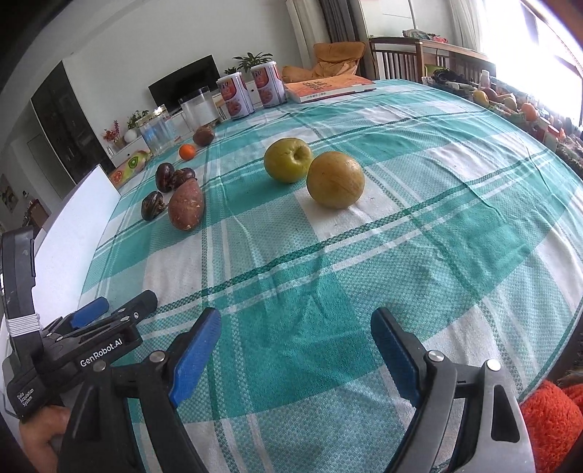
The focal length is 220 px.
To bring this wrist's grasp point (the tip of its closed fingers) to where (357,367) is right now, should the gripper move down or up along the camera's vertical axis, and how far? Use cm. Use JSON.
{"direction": "down", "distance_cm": 2.8}

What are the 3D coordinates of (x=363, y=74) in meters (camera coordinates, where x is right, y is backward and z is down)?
(0.749, -1.803, -1.915)

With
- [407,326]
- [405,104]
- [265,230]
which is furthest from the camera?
[405,104]

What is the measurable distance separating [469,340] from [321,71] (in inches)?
92.23

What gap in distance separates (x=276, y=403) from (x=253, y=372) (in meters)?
0.023

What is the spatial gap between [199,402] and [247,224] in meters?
0.153

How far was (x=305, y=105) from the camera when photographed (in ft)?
1.356

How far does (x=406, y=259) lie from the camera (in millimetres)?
141

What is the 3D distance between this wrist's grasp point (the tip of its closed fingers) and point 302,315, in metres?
0.007

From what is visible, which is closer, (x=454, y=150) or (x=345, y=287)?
(x=345, y=287)

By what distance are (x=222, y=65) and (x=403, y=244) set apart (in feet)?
9.716

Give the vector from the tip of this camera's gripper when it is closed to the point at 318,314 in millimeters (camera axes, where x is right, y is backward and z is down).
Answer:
(13, -4, 3)

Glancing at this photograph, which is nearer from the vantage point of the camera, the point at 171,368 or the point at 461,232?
the point at 171,368

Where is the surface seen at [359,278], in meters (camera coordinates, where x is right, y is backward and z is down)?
(0.042, -0.141, 0.019)

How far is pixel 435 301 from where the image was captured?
117 millimetres

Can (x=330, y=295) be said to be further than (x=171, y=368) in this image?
Yes

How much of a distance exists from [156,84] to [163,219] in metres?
2.883

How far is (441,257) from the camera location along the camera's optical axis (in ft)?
0.438

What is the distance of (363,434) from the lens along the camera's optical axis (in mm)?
82

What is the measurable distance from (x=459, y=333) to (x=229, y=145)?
0.414 metres

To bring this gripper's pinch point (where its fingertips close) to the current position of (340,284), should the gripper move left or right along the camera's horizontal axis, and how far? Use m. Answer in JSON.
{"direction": "right", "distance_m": 0.028}

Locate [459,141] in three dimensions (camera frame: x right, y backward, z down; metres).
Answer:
(0.229, -0.222, -0.151)

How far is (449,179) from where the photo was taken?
0.590ft

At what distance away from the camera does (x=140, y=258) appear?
21.9 centimetres

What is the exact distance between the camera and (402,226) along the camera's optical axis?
0.527ft

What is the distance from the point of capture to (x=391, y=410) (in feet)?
0.285

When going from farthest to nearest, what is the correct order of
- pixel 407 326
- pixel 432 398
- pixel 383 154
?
1. pixel 383 154
2. pixel 407 326
3. pixel 432 398
